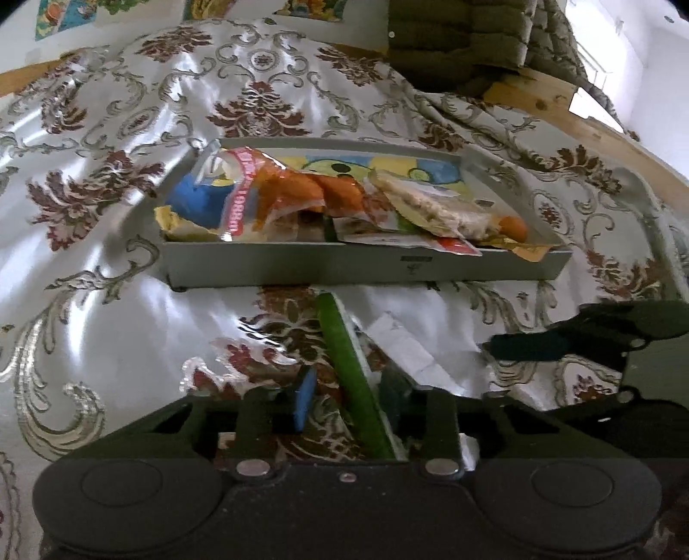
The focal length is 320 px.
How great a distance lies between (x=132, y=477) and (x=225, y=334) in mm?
127

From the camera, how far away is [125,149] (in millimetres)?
297

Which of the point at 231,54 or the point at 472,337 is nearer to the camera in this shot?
the point at 472,337

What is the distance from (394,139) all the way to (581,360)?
0.471 meters

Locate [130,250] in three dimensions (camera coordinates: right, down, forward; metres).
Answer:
(-0.159, -0.035, 0.194)

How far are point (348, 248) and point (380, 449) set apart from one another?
120mm

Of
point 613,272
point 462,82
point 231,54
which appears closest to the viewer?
point 613,272

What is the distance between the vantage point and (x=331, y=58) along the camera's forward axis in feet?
1.803

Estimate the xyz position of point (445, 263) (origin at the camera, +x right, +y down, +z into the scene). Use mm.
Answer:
(71, -25, 229)

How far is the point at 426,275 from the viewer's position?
0.236 metres

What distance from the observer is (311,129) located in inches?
19.03

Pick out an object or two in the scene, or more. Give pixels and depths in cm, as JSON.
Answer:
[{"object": "orange bag", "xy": [297, 190], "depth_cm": 19.6}, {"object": "grey tray", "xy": [366, 263], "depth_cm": 21.5}, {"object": "green box", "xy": [349, 371], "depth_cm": 17.3}]

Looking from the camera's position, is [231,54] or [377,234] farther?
[231,54]

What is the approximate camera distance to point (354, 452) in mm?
142

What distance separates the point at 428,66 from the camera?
0.661 m

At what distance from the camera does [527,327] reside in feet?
0.792

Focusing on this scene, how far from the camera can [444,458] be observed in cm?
6.1

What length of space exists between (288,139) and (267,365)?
324mm
